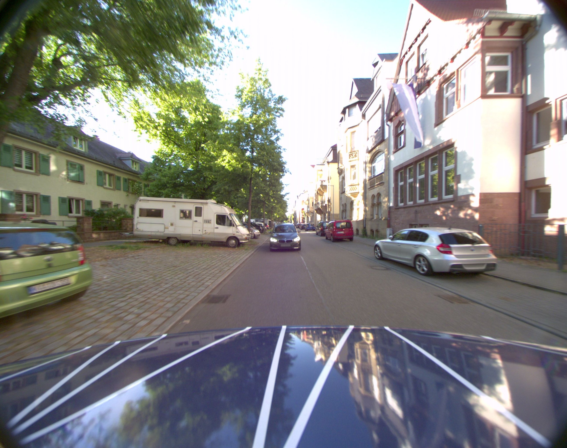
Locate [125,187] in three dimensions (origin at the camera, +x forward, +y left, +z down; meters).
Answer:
(20.21, 16.21, -3.97)

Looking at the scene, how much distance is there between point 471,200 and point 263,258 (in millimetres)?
9378

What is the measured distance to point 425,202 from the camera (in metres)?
11.0

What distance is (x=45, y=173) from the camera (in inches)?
532

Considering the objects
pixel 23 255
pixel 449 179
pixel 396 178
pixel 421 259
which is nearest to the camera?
pixel 23 255

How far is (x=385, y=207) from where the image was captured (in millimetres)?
15178

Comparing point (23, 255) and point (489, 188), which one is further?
point (489, 188)

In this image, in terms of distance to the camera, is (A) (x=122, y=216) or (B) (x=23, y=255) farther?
(A) (x=122, y=216)

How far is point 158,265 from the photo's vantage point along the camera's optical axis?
7.57 m

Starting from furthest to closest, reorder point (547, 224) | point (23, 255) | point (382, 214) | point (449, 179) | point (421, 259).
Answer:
point (382, 214), point (449, 179), point (547, 224), point (421, 259), point (23, 255)

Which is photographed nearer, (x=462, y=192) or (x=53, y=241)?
(x=53, y=241)

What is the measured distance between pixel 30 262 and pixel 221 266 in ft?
16.5

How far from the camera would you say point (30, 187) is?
1275cm

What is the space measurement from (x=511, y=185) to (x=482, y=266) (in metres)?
5.56

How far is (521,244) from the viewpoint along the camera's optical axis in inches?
309

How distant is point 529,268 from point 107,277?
12900mm

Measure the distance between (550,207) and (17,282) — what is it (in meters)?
13.8

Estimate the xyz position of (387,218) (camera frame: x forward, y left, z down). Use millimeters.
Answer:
(14764, -7653, -596)

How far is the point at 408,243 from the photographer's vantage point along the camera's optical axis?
6736mm

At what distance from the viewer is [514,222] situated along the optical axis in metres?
7.94

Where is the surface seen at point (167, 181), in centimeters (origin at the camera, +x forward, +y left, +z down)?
(1735, 1017, -388)

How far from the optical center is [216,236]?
474 inches

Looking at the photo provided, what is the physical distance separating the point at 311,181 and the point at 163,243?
1639 inches
